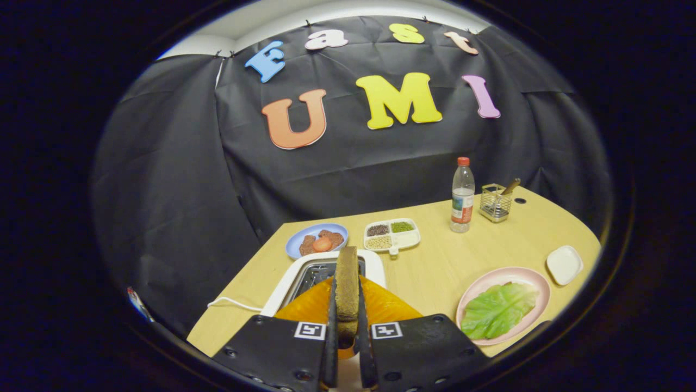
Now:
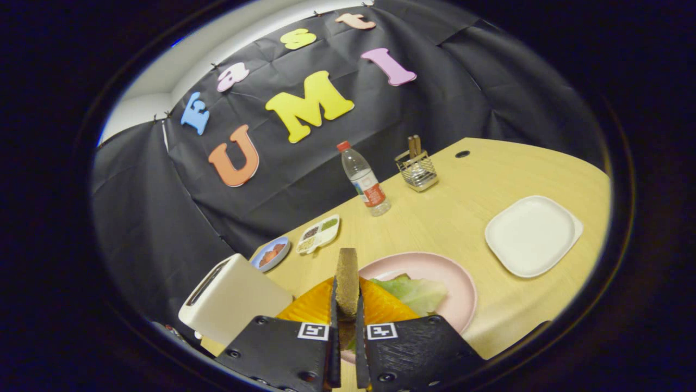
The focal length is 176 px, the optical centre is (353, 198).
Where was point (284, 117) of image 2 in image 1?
[371, 99]
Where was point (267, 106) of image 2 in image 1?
[358, 82]
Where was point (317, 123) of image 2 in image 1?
[403, 120]
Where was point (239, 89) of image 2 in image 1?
[330, 54]
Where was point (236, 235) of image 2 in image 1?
[257, 201]
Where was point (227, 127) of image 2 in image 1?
[300, 85]
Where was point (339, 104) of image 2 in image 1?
[429, 112]
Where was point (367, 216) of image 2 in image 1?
[446, 230]
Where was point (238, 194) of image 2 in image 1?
[283, 158]
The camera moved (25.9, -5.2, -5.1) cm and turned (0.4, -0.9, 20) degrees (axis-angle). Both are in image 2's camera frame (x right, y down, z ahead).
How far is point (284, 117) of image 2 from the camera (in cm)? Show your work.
Same point in image 1: (371, 99)
Lens distortion: too large to triangulate
Estimated depth ≈ 72.2 cm
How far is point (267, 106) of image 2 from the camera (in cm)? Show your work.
Same point in image 1: (358, 82)
Lens distortion: too large to triangulate
Estimated depth ≈ 69.3 cm
